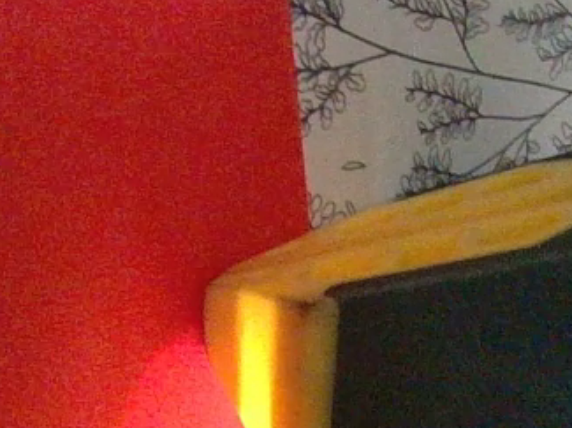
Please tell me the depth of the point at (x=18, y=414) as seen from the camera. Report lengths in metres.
0.102

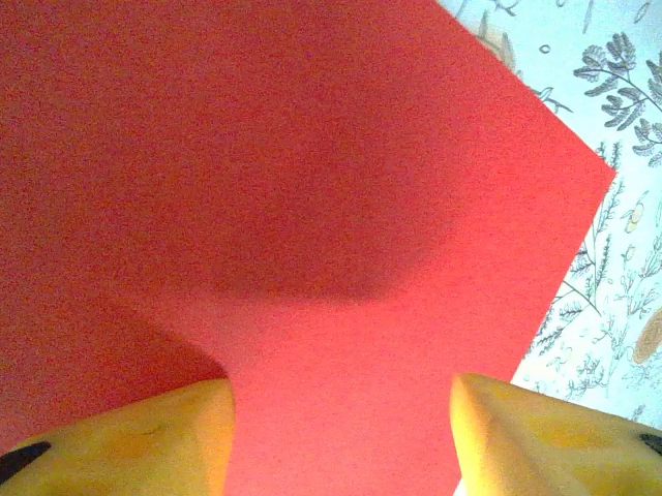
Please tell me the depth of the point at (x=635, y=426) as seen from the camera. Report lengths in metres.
0.066

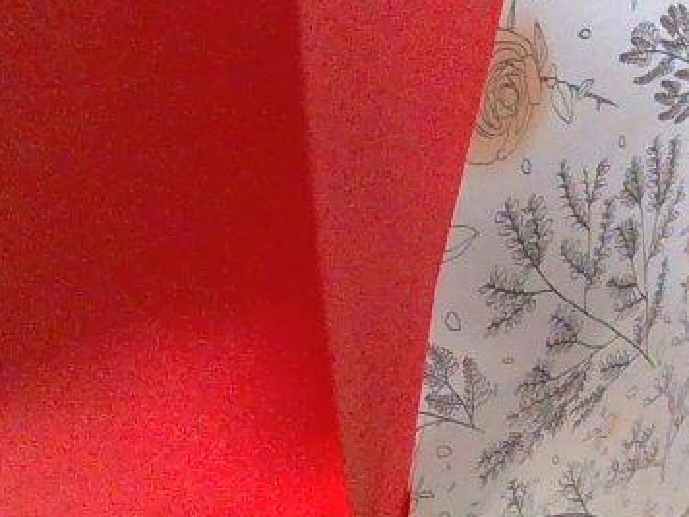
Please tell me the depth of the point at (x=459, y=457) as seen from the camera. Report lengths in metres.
0.188

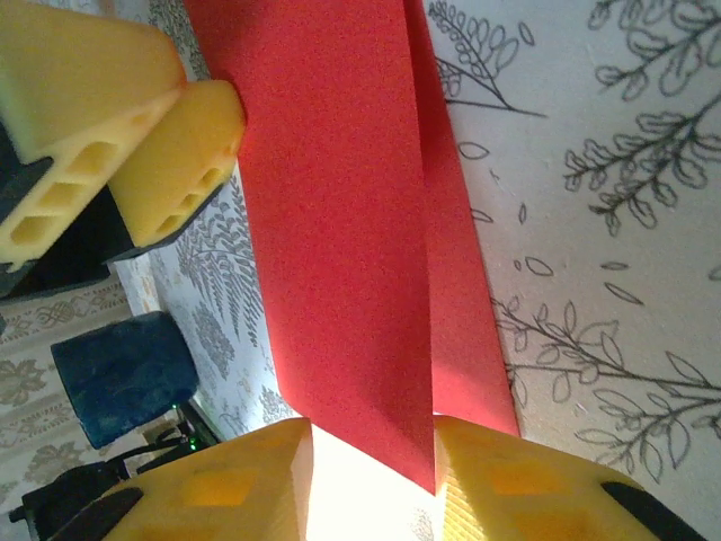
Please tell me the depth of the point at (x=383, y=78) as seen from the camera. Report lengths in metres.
0.088

